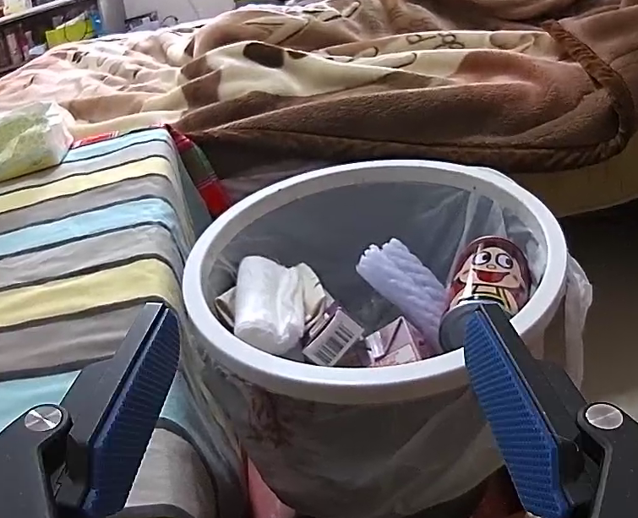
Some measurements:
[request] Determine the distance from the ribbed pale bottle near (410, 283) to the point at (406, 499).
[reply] 137 millimeters
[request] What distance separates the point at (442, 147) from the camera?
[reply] 663 millimeters
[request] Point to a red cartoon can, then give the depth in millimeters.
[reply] (486, 279), 292 millimeters
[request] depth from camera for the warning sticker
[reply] Warning sticker not visible
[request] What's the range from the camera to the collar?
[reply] Not in frame
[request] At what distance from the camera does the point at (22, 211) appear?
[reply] 453 millimeters
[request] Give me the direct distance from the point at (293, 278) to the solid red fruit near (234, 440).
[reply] Not in view
